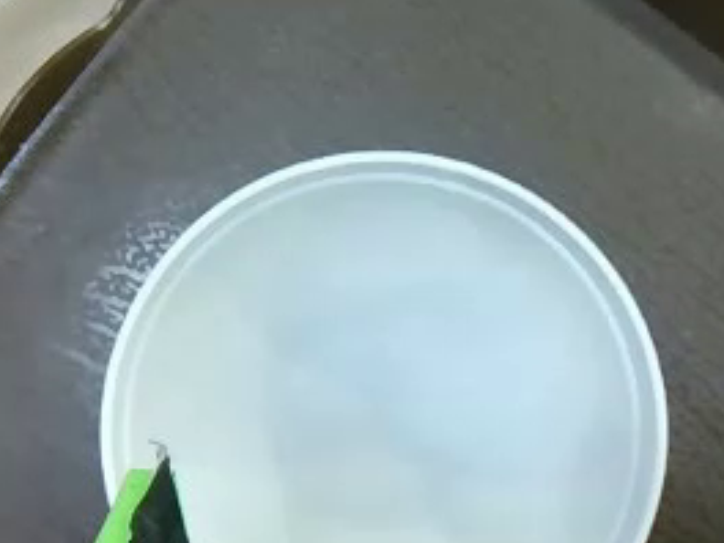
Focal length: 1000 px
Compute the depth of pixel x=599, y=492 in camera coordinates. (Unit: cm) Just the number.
20.3
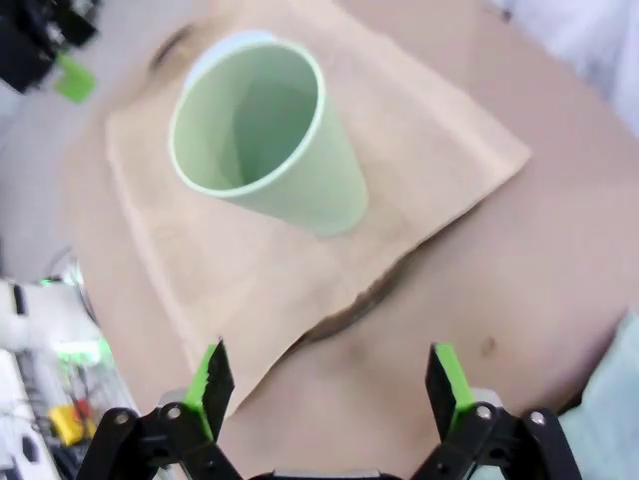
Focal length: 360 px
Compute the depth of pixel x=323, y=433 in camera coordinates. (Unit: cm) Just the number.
29.0
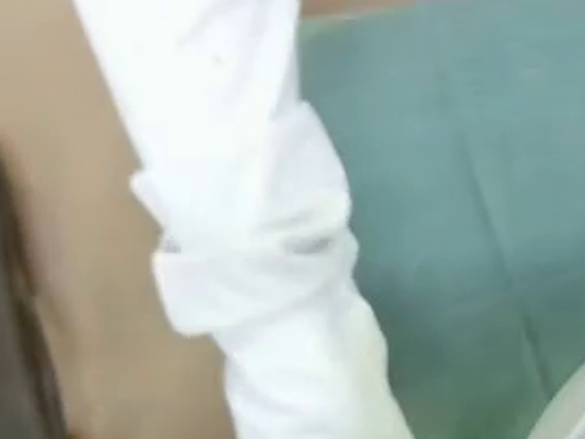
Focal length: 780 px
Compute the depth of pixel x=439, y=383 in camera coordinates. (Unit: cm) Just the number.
42.3
